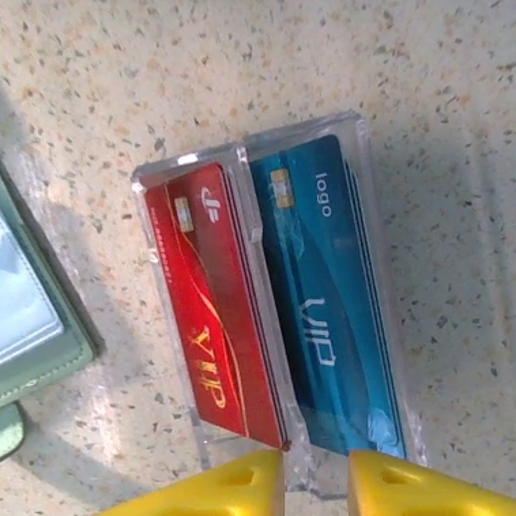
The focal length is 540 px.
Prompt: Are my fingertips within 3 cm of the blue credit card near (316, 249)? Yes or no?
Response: No

